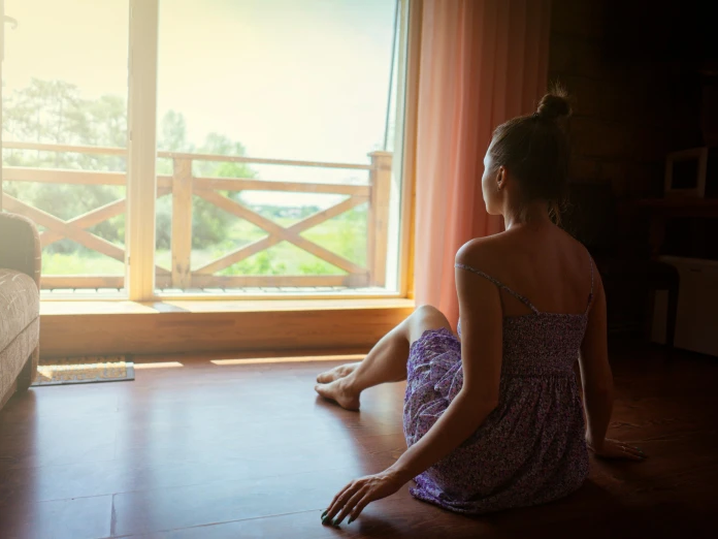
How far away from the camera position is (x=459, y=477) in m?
1.36

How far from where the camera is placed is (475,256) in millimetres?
1253

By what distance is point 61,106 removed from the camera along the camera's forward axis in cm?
278

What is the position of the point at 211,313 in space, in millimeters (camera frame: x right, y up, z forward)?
(-635, -189, 2761)

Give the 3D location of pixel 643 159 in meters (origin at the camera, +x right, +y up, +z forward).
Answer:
(1.61, 0.62, 3.60)

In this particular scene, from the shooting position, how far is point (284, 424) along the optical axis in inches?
74.8

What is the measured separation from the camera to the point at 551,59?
334cm

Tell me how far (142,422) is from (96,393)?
36 cm

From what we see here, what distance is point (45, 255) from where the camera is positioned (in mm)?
2918

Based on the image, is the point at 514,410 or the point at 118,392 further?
the point at 118,392

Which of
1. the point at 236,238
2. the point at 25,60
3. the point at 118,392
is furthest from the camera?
the point at 236,238

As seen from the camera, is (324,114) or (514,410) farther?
(324,114)

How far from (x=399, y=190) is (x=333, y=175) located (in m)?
0.36

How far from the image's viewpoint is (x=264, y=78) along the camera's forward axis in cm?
310

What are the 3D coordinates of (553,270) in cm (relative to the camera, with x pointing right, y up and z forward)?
(40, 0, 131)

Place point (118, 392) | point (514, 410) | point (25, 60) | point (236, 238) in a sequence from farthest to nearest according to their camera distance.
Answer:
1. point (236, 238)
2. point (25, 60)
3. point (118, 392)
4. point (514, 410)

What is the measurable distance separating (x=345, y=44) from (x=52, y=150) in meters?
1.48

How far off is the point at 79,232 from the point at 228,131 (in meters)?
0.83

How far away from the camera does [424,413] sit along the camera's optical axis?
139 cm

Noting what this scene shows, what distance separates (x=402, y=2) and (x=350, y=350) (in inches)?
71.9

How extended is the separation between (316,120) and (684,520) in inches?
96.3

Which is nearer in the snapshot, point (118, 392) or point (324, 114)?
point (118, 392)

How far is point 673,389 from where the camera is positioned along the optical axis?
2.46 m
